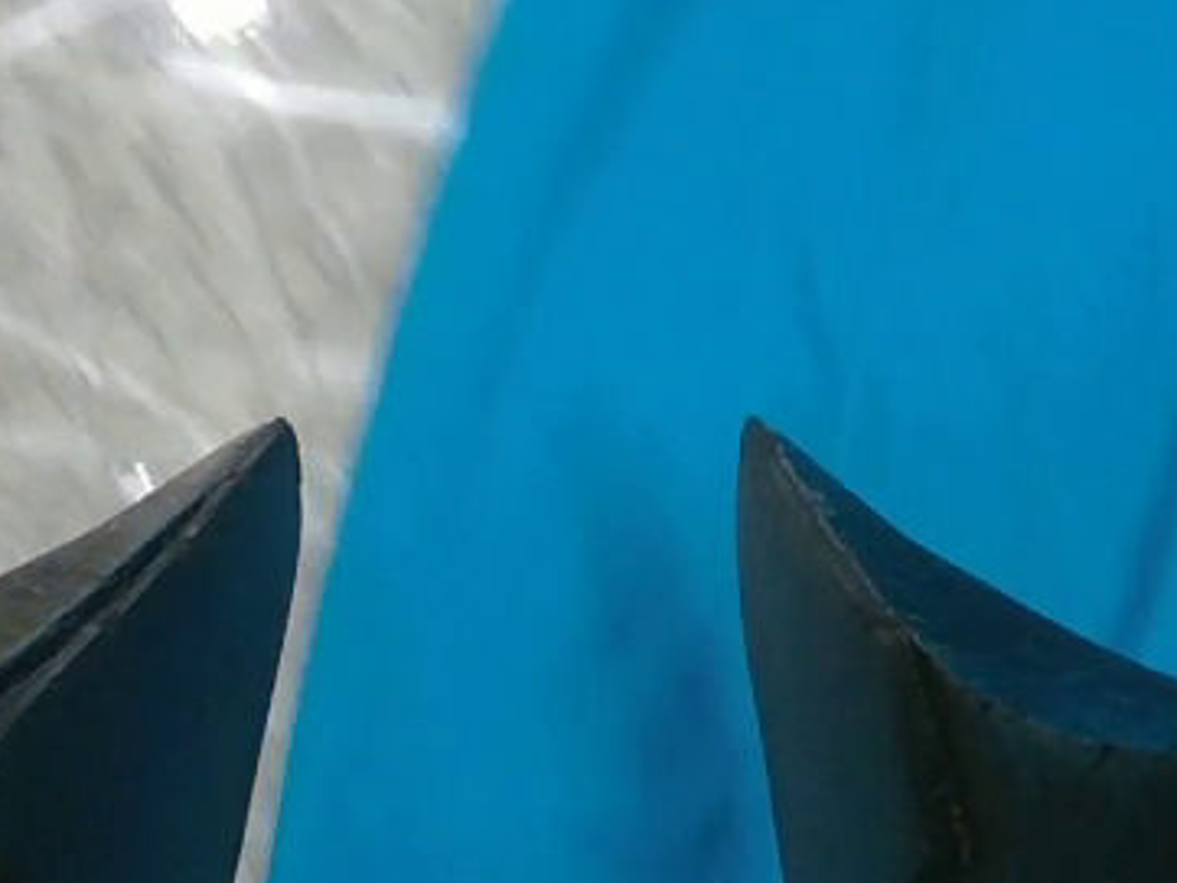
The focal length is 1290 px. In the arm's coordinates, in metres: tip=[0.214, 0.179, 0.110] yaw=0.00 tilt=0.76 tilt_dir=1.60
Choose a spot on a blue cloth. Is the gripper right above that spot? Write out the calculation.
Blue cloth: at (1028, 86)
Spot straight below the gripper: (550, 338)
Error right in the picture: about 0.089 m
Error up in the picture: about 0.048 m
Picture right, in the arm's axes = (cos(yaw), sin(yaw)) = (cos(0.00), sin(0.00)) = (1.000, 0.000)
Picture up, in the arm's axes = (-sin(yaw), cos(yaw)) = (0.000, 1.000)
Move = error right * picture right + error up * picture up = 0.089 * (1.000, 0.000) + 0.048 * (0.000, 1.000) = (0.089, 0.048) m
New position = tip + move = (0.214, 0.179) + (0.089, 0.048) = (0.303, 0.227) m
Distance to move = sqrt(0.089^2 + 0.048^2) = 0.101 m
Lined up (within 0.02 m)? 0.101 >= 0.02, so no
